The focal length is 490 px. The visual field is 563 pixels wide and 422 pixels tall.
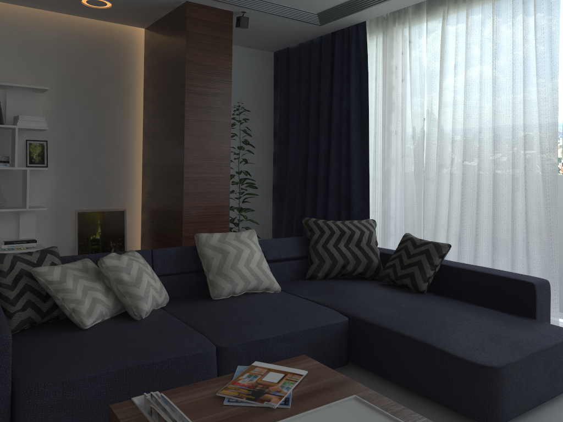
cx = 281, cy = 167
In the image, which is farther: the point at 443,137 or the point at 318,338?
the point at 443,137

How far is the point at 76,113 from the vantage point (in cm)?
475

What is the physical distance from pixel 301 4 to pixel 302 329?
9.22ft

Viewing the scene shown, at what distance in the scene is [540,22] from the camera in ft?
11.1

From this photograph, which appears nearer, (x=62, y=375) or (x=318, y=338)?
(x=62, y=375)

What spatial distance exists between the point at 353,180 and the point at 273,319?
239 centimetres

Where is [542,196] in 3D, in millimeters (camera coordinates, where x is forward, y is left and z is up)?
(3364, -1807, -203)

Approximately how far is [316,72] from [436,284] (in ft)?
9.10

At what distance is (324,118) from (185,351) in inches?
132

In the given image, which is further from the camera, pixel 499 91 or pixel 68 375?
pixel 499 91

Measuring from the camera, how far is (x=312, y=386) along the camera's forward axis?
1.73m

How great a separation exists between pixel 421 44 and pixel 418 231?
162cm

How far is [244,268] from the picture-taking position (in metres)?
3.06

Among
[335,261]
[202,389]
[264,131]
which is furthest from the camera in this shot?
[264,131]

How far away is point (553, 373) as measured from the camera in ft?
7.66

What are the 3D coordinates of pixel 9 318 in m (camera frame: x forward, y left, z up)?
(2.29, 1.28, -0.71)

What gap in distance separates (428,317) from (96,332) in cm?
171

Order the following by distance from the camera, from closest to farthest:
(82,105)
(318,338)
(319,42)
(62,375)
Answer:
(62,375)
(318,338)
(82,105)
(319,42)

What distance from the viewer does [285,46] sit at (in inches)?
223

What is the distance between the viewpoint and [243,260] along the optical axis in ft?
10.1

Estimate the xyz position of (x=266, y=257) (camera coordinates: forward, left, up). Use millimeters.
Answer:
(3472, 108, -646)

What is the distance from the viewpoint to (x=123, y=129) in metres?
5.01

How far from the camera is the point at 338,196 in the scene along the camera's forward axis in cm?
498
